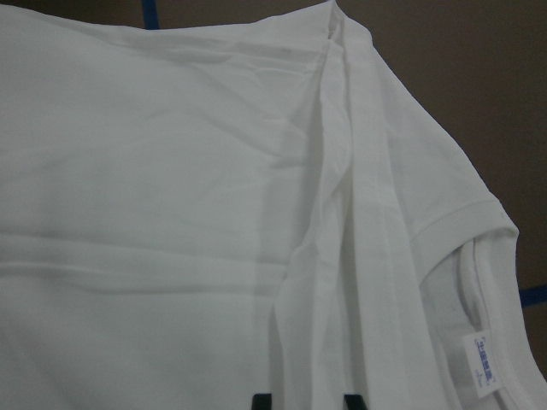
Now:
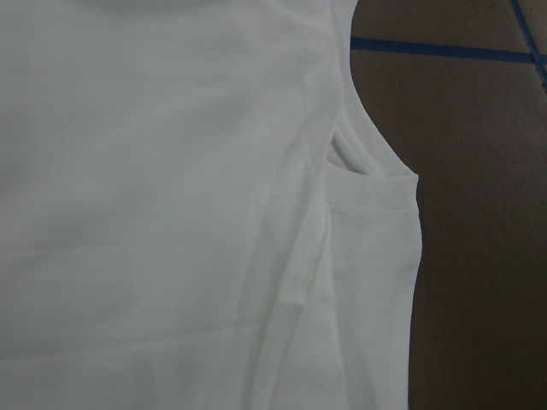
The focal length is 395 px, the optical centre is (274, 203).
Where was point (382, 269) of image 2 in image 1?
out of view
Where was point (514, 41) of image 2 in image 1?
out of view
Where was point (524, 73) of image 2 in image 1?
out of view
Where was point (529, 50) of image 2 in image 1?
out of view
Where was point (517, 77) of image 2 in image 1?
out of view
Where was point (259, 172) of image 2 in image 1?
out of view
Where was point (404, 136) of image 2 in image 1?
out of view
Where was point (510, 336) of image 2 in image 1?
out of view
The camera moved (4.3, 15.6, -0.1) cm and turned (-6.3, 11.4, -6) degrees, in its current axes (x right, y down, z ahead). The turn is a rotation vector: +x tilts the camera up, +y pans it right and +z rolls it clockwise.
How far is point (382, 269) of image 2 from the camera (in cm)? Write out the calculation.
Same point in image 1: out of view, so can't triangulate
Depth by eye ≈ 22.1 cm
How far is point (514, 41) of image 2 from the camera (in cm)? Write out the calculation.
Same point in image 1: out of view, so can't triangulate
Depth by eye ≈ 34.5 cm
